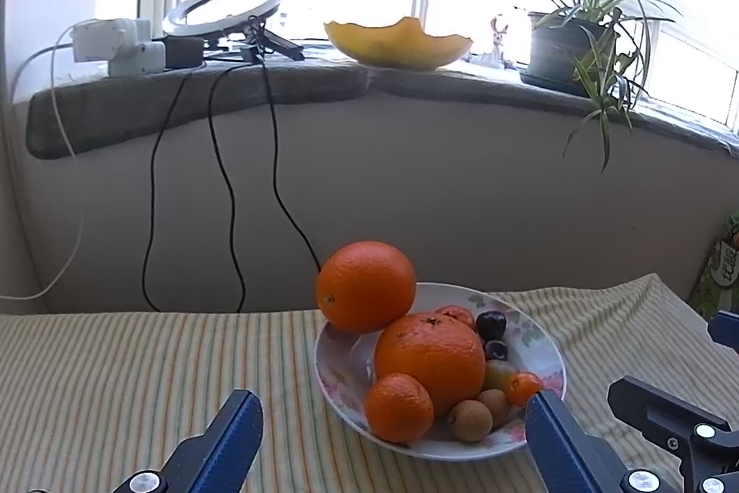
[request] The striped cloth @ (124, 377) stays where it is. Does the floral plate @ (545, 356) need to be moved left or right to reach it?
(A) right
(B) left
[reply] B
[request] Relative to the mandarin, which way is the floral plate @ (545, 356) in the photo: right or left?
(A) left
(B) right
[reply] B
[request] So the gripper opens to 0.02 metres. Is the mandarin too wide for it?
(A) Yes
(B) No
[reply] A
